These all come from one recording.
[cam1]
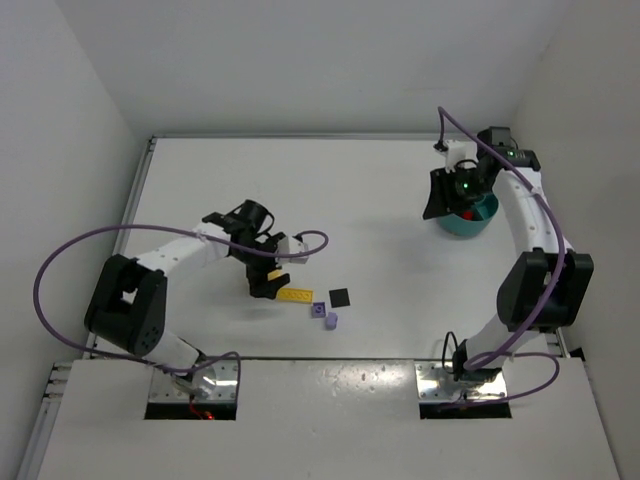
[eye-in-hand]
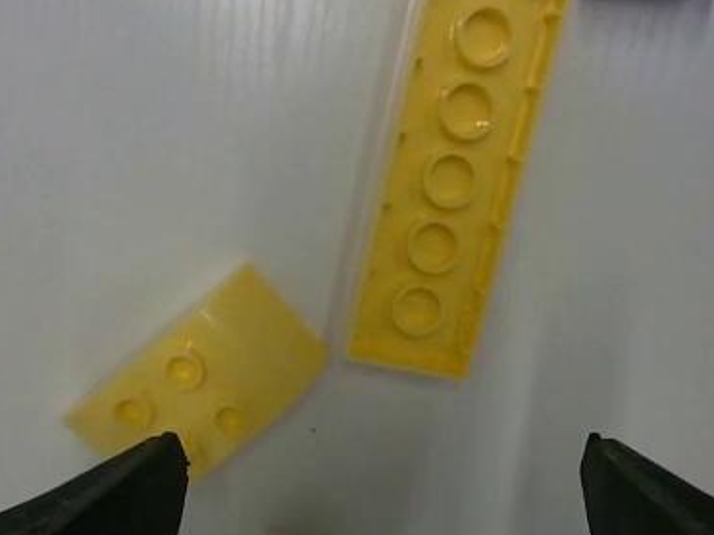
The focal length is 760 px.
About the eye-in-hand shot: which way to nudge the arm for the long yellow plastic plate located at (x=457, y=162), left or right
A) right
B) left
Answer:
A
